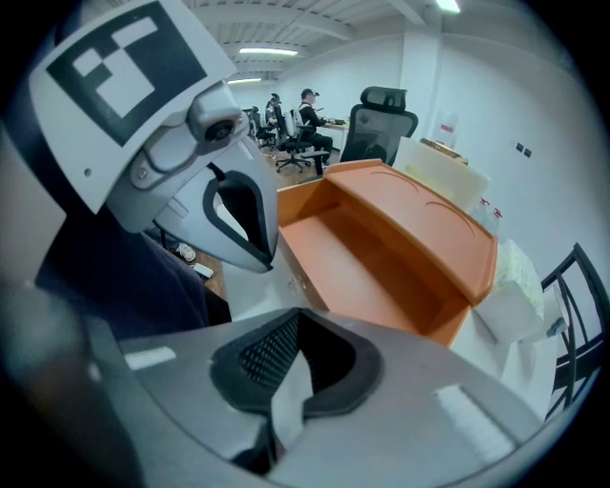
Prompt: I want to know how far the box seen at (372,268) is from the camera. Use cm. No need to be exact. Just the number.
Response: 17

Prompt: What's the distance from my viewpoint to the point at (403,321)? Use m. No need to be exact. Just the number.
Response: 0.13

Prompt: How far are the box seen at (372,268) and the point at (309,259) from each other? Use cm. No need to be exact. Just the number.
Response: 8

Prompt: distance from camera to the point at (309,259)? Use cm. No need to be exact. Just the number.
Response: 18

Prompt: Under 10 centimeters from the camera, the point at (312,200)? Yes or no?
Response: No

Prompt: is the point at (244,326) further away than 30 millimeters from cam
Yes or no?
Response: Yes

